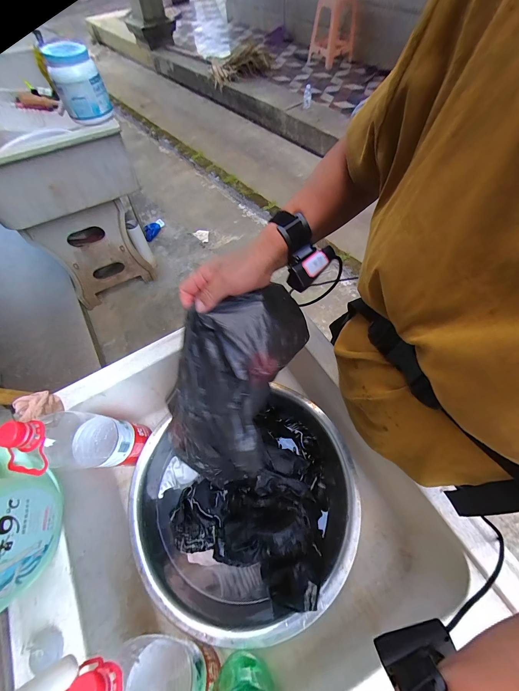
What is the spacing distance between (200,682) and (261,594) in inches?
5.90

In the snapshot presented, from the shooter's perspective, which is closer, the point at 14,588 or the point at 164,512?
the point at 14,588

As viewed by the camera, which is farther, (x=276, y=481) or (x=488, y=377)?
(x=276, y=481)

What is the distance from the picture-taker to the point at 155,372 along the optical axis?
558 millimetres

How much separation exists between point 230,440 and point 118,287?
1.560 m

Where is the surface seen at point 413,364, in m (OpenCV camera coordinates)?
(0.146, 0.018, 0.259)

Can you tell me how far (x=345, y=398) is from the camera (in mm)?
378

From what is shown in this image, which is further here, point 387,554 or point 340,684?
point 387,554

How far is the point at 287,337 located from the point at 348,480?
31.5 cm

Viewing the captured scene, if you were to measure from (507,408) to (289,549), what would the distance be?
1.437ft

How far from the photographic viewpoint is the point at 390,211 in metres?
0.227

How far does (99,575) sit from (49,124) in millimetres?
1734

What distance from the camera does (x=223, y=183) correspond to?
224.2 centimetres

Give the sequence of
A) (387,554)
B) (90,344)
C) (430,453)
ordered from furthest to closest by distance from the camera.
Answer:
(90,344), (387,554), (430,453)

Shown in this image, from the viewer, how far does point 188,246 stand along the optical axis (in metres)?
1.799

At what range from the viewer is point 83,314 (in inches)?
58.57

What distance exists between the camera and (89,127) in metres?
0.908

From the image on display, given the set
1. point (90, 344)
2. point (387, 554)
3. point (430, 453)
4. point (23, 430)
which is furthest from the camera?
point (90, 344)

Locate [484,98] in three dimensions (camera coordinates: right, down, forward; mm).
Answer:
(129, -142, 157)

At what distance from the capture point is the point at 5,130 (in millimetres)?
1186

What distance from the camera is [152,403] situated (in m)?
0.634

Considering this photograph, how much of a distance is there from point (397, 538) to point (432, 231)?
0.570m

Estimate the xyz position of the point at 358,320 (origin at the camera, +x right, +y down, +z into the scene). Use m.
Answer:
(0.122, -0.031, 0.337)
